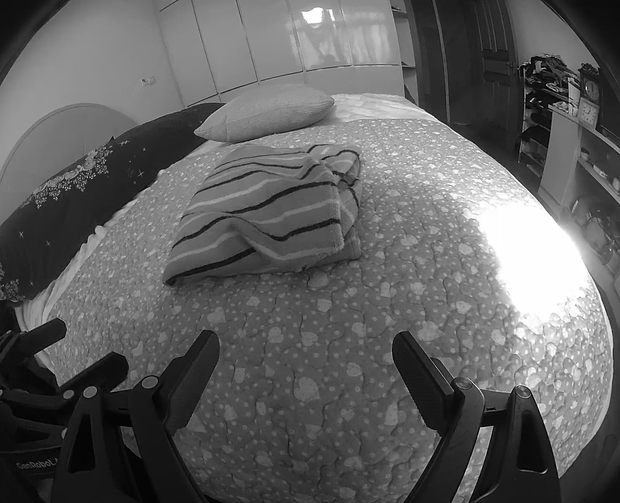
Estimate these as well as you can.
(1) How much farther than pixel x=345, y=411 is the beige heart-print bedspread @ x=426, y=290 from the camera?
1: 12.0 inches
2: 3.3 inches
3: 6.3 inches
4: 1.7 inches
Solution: 4
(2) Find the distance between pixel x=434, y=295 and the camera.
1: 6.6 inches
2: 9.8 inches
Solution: 1
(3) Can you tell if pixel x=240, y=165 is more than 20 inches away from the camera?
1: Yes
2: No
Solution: 2
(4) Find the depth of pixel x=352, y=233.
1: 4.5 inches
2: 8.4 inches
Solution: 2
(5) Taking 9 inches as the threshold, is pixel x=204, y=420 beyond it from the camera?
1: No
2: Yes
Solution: 1
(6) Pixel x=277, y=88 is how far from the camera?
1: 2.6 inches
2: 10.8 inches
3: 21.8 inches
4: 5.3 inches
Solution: 3
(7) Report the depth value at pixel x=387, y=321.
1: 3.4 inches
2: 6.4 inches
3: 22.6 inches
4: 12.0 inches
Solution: 2
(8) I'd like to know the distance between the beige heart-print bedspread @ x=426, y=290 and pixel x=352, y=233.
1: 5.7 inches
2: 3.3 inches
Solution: 2
